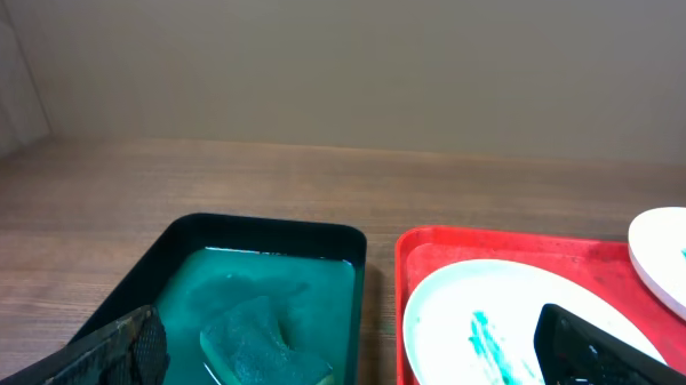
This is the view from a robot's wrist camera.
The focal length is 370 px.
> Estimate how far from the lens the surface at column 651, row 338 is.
Approximately 29.7 centimeters
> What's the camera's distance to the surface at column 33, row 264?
Approximately 36.2 centimeters
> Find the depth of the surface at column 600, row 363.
Approximately 6.8 centimeters
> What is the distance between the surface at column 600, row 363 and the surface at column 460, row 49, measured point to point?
Approximately 54.2 centimeters
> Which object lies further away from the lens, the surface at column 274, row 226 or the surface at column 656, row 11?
The surface at column 656, row 11
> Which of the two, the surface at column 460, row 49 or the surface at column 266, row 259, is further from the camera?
The surface at column 460, row 49
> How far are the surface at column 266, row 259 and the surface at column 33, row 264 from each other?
Approximately 22.3 centimeters
